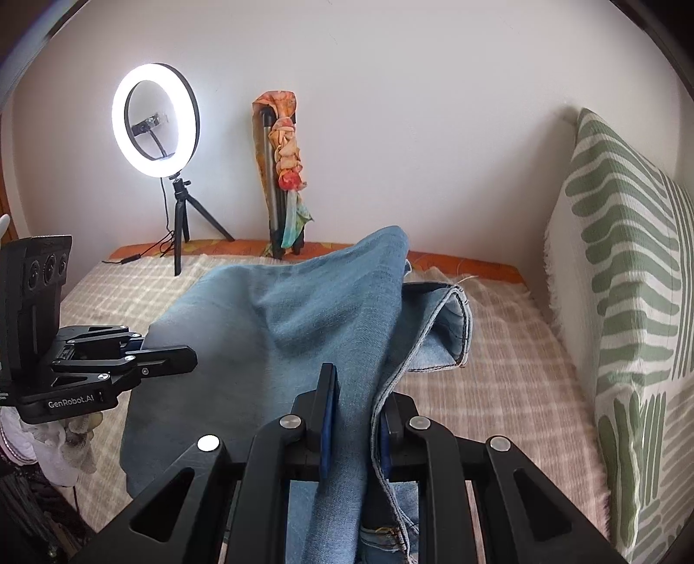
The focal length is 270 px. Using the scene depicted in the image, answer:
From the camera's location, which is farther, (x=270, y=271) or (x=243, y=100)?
(x=243, y=100)

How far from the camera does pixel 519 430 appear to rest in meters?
0.254

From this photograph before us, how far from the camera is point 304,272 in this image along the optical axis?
0.197 meters

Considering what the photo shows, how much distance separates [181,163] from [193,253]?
9.13 inches

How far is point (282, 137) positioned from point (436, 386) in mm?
430

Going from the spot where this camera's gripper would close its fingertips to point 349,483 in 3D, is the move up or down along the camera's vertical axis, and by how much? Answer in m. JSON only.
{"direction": "down", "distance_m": 0.036}

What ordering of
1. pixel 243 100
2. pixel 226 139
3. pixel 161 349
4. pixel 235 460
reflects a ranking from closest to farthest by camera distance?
pixel 235 460 < pixel 161 349 < pixel 243 100 < pixel 226 139

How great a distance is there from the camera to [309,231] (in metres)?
0.575

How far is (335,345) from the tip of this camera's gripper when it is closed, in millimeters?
20

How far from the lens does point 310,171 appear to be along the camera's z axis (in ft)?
1.602

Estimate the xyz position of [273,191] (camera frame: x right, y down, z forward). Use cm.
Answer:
(-13.1, -19.2, 43.0)

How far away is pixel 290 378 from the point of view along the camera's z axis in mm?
145

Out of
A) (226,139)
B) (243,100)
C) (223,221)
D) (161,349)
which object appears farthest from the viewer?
(223,221)

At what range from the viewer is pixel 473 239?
1.754ft

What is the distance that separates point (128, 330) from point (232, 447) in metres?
0.181

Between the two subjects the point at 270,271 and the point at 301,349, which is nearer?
the point at 301,349

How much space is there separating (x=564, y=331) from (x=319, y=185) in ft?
1.793

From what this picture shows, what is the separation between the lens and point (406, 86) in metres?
0.352

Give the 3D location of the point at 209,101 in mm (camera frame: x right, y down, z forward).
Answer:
(-286, -411, 380)

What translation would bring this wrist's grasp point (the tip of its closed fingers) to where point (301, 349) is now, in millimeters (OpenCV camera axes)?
(-29, -8, 24)

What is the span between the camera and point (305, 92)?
377mm

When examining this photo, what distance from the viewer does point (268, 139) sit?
1.208ft

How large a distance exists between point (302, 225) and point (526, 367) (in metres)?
0.462

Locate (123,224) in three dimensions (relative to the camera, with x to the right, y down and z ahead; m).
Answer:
(-0.697, -0.238, 0.586)

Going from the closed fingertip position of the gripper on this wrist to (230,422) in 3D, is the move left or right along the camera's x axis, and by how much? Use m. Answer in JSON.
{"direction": "left", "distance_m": 0.070}

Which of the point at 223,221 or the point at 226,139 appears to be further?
the point at 223,221

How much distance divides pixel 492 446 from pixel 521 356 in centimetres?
36.0
